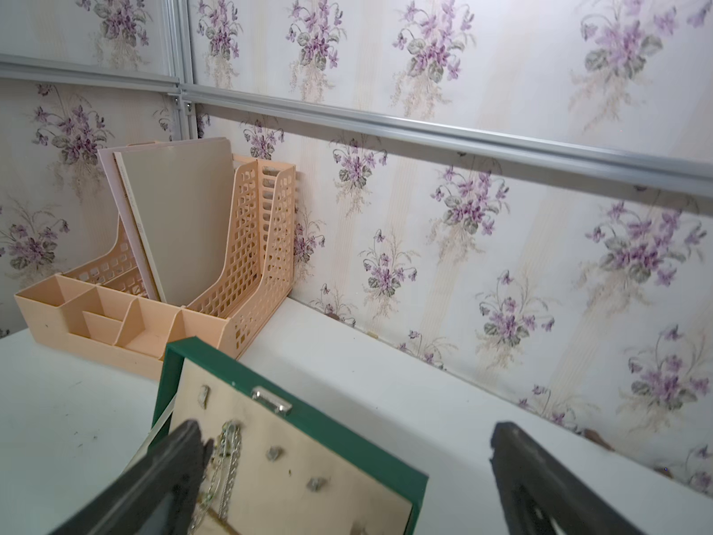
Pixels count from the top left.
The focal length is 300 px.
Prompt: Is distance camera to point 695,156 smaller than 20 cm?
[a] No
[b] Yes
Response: [a] No

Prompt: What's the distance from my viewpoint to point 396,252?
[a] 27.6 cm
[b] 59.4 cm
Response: [b] 59.4 cm

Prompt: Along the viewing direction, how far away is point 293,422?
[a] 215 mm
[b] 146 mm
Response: [a] 215 mm

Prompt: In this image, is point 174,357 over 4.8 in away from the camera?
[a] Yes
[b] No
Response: [a] Yes

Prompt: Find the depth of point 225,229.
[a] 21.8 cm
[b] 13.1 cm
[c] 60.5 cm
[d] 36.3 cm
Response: [c] 60.5 cm

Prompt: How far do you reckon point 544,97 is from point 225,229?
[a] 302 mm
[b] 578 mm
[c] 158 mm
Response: [b] 578 mm

